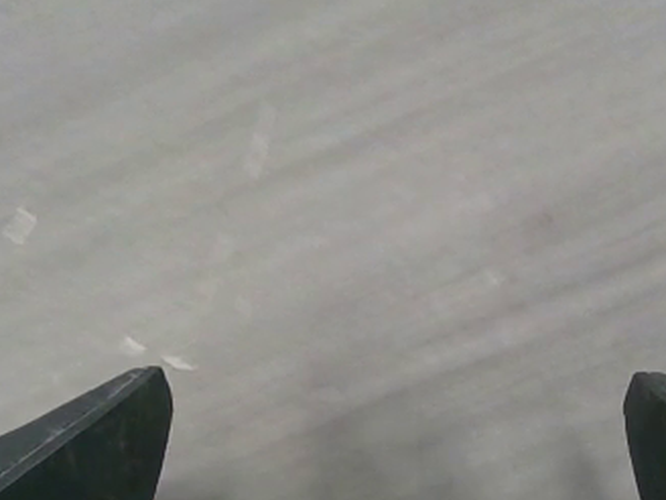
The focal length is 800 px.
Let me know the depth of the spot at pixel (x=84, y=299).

270 mm

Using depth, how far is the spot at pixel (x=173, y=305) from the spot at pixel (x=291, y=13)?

118 mm

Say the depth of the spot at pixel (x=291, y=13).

301 mm

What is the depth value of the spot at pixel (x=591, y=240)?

225 mm

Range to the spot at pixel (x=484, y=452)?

207 mm

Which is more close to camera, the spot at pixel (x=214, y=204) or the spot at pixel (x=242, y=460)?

The spot at pixel (x=242, y=460)

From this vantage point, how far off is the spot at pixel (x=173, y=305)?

258 mm

